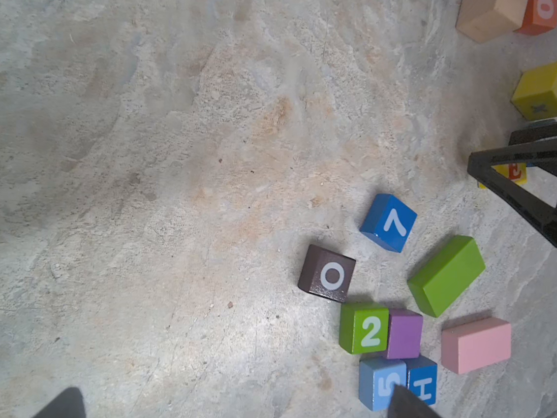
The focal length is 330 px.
How far should the end effector advance along its axis to be level with the cube at 545,95 (mm)? Format: JSON Answer: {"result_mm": 205}
How far should the end effector advance along its axis to be level with the pink block at 477,343 (mm)? Format: JSON Answer: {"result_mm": 127}
The cube at 545,95 is the target. How far do I shift sideways and vertically to align (mm)? Format: JSON Positive means right and up. Answer: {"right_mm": 240, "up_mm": 47}
The gripper needs to line up with the pink block at 477,343; what side-to-side move does that take (mm)? Format: JSON Positive means right. Answer: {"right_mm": 190}
